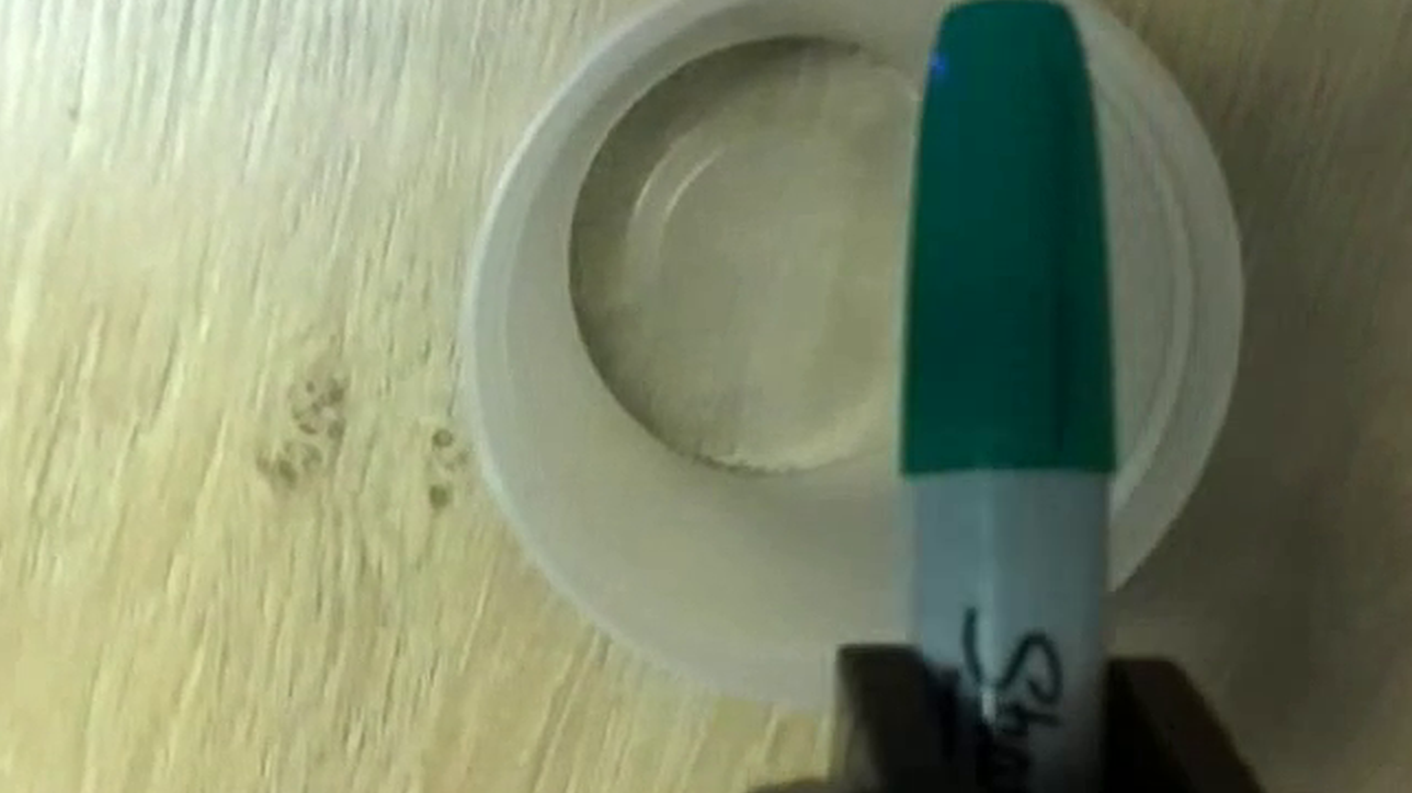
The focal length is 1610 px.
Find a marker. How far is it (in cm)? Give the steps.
Pixel: (1003, 320)
Opposite edges: (911, 519), (1106, 519)
Apparent size = 1106 - 911 = 195 px
Real size: about 1.9 cm
Distance = focal length * real size / apparent size = 1610 * 1.9 / 195 = 15.7 cm
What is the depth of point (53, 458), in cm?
31.0
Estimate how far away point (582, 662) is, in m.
0.33
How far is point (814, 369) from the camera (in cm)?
31.5
